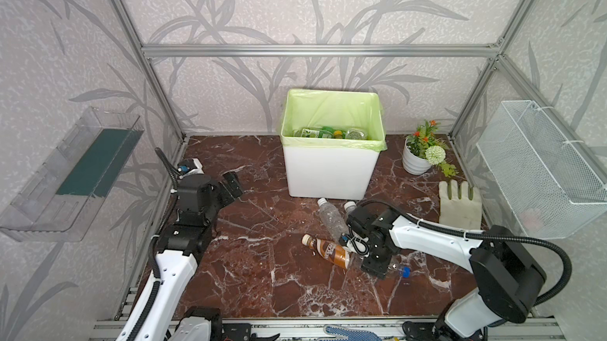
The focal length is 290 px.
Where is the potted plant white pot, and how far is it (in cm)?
(424, 150), 100.4 cm
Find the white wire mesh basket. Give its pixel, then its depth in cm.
(550, 197), 78.1 cm
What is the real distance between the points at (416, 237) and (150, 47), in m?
0.986
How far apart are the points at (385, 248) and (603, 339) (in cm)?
53.2
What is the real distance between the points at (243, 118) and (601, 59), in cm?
110.8
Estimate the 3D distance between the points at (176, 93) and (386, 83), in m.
0.816
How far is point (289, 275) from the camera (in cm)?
86.3
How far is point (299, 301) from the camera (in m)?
0.813
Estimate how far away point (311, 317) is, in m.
0.794
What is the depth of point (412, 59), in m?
1.035
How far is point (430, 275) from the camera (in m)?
0.865
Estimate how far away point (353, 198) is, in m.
1.022
